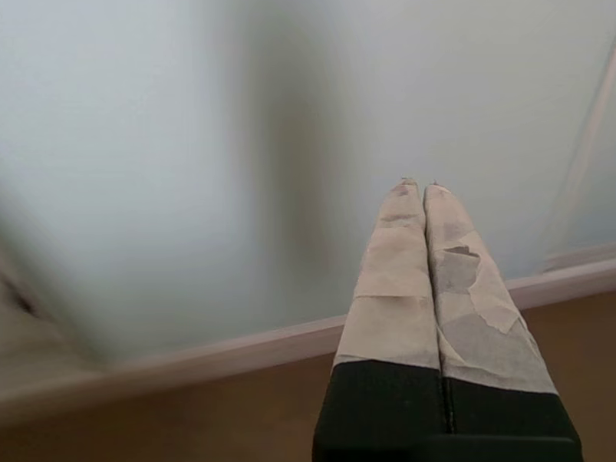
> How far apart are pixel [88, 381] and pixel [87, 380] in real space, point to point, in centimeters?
Close to 0.3 centimeters.
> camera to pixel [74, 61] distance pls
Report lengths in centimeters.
Roughly 52.2 centimeters from the viewpoint.
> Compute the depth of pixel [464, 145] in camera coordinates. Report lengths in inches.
Roughly 25.4 inches from the viewpoint.
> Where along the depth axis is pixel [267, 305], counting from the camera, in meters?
That's 0.787 meters.
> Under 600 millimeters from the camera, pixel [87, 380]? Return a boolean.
false
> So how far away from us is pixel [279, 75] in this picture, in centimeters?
The camera is 55.5 centimeters from pixel [279, 75].
